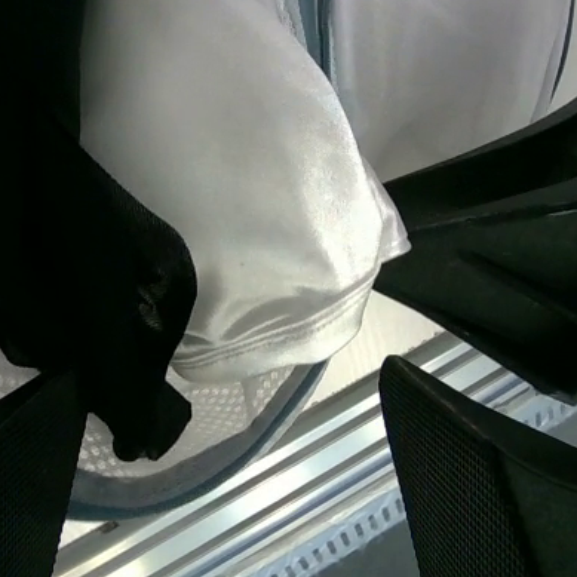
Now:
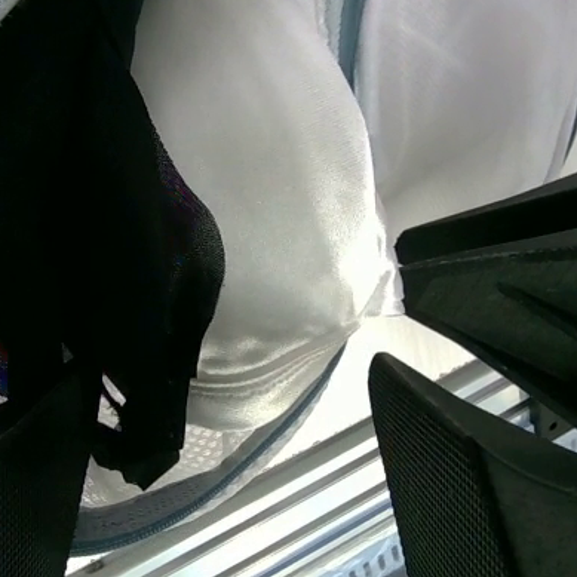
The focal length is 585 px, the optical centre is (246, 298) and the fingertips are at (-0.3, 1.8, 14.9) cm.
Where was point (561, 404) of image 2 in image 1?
[522, 366]
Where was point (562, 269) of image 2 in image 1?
[517, 230]
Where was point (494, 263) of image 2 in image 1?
[452, 228]
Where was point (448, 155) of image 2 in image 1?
[431, 100]
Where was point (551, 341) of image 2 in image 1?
[509, 305]
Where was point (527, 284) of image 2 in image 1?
[484, 248]
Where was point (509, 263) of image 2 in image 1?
[466, 227]
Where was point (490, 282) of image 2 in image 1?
[449, 248]
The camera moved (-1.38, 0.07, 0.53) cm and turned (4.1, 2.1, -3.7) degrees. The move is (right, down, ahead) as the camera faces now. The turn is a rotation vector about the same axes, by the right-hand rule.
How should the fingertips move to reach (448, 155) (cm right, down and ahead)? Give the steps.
Same point in image 1: (431, 100)
Lens distortion: small
Without the rotation = (431, 100) rotated by (-4.1, -2.1, 3.7) degrees = (415, 159)
Parallax in x = 415 - 448 = -33 px
Pixels from centre = 415 - 246 = 169 px
Depth = (focal length * move right - pixels from centre * move ahead) / parallax = (585 * (-1.38) - 169 * 0.53) / (-33) = (-807.3 - 89.57) / (-33) = -896.87 / (-33) = 27.2 cm
Right of the camera = (x - centre x) * depth / focal length = (448 - 246) * 27.2 / 585 = 9.4 cm
Down from the camera = (y - centre y) * depth / focal length = (155 - 298) * 27.2 / 585 = -6.6 cm
Offset = (right, down, depth) - fingertips = (9.4, -6.6, 27.2) - (-0.3, 1.8, 14.9) = (9.7, -8.4, 12.3) cm
Between the fingers? no
